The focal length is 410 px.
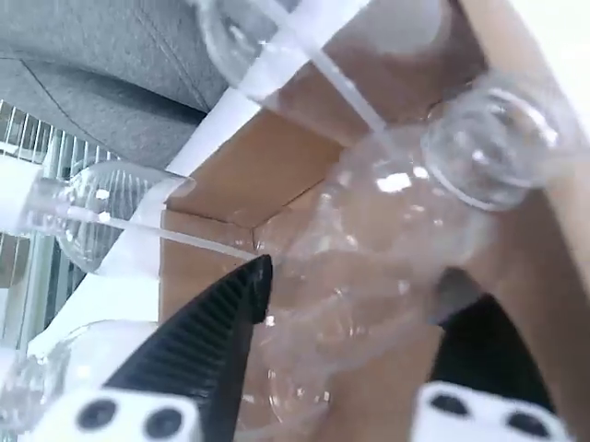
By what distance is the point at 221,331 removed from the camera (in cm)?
10.1

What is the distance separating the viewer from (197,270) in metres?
0.196

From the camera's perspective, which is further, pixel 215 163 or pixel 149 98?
pixel 149 98

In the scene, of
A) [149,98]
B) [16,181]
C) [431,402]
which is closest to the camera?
[431,402]

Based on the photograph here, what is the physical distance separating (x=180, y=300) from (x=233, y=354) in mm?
92

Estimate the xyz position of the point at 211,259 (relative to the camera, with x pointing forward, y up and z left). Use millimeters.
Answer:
(204, -19, 45)

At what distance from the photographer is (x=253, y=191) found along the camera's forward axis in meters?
0.205

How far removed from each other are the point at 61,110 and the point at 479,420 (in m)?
0.394

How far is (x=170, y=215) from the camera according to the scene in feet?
0.647

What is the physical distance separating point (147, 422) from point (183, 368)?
0.68 inches

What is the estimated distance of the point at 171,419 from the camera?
7.3 centimetres

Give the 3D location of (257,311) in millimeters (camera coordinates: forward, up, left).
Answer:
(126, -27, 14)

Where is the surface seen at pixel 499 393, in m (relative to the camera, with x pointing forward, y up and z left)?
(0.080, -0.033, -0.037)

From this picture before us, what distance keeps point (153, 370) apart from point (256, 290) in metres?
0.043

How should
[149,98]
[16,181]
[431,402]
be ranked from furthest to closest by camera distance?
[149,98]
[16,181]
[431,402]

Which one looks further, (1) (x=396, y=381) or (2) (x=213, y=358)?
(1) (x=396, y=381)

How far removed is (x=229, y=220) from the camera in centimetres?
22.2

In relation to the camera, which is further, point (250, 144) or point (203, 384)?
point (250, 144)

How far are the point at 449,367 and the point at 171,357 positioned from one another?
59mm

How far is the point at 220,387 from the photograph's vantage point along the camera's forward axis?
3.47 inches

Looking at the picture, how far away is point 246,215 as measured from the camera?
0.221m

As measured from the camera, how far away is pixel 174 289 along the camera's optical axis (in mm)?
185

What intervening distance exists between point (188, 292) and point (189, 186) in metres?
0.048
